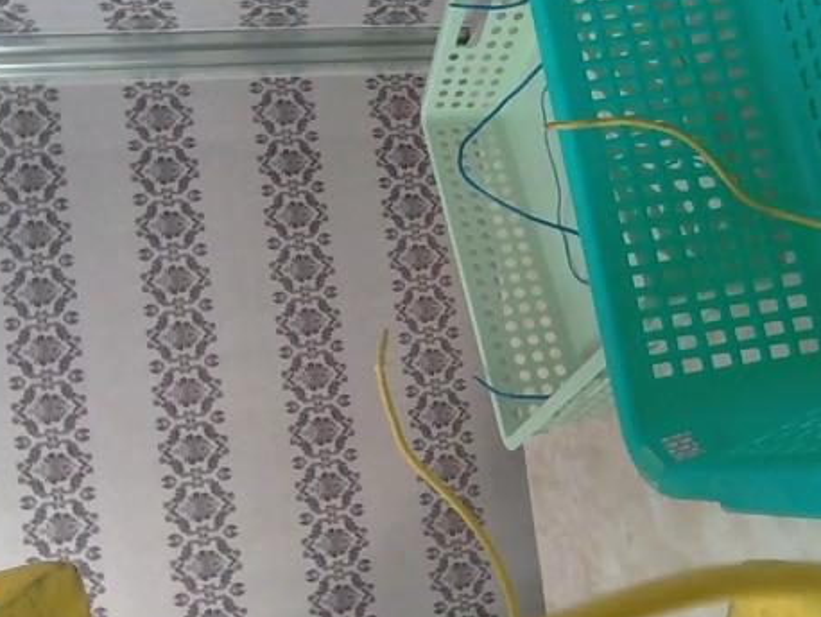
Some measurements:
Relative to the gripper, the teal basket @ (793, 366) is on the right.
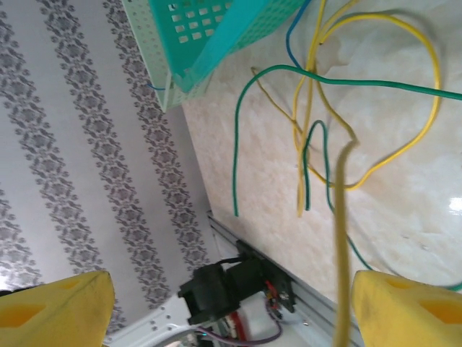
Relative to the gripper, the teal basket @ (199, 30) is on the left.
